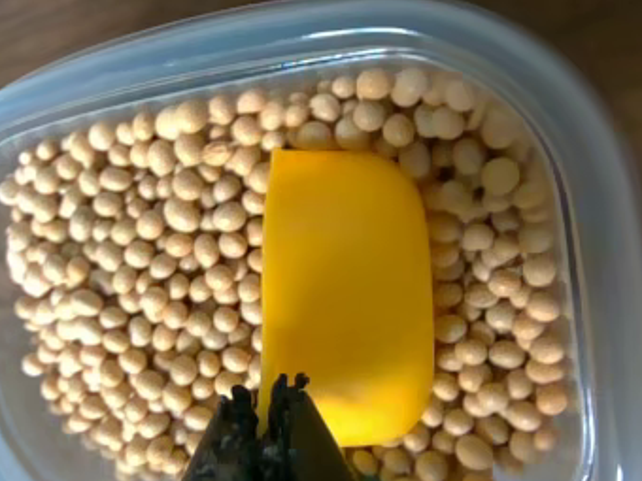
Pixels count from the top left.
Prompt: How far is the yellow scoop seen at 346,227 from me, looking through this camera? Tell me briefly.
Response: In camera coordinates, the yellow scoop seen at 346,227 has a depth of 11.2 centimeters.

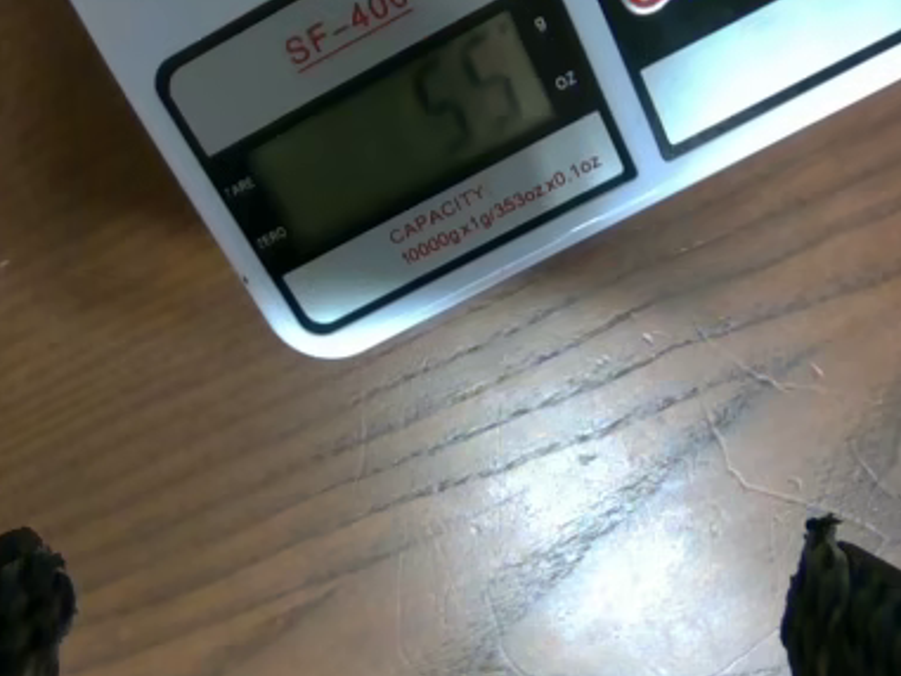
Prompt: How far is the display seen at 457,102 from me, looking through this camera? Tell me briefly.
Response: In camera coordinates, the display seen at 457,102 has a depth of 13.5 centimeters.

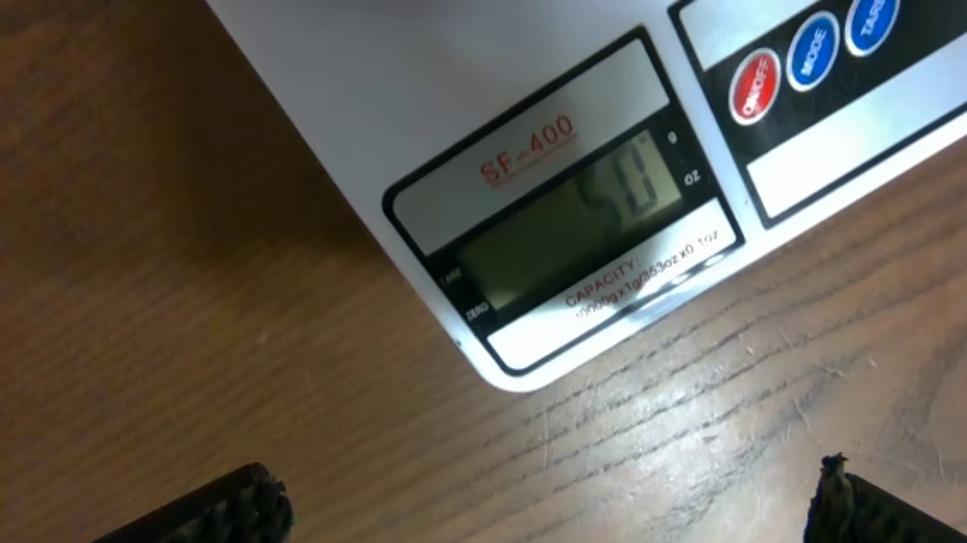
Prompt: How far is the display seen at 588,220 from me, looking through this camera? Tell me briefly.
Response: In camera coordinates, the display seen at 588,220 has a depth of 13.0 centimeters.

